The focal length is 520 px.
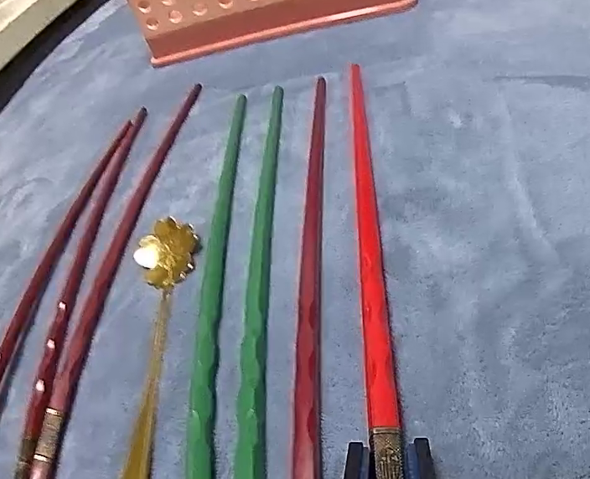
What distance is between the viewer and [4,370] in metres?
0.202

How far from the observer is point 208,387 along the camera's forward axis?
0.514 ft

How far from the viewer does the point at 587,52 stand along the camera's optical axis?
0.218 meters

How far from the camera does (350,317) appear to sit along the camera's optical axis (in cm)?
15.9

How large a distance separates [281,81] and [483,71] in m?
0.106

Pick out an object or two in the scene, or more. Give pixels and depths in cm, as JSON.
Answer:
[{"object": "bright red chopstick", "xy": [370, 238], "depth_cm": 17.4}]

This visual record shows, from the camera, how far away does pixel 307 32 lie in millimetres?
308

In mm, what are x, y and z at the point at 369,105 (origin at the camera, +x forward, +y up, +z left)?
(232, 62, -32)

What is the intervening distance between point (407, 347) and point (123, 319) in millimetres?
112

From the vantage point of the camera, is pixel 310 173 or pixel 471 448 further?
pixel 310 173

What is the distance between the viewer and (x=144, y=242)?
19.8 centimetres

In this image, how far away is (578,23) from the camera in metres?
0.240

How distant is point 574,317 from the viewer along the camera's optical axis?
0.132 m

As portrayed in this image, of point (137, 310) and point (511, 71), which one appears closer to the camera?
point (137, 310)

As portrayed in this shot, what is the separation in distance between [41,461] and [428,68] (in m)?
0.238

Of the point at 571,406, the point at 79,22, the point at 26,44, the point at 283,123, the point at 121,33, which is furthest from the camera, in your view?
the point at 79,22

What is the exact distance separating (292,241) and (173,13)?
0.706 ft

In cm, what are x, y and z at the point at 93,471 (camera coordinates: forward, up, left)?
(15.4, -7.4, 7.1)
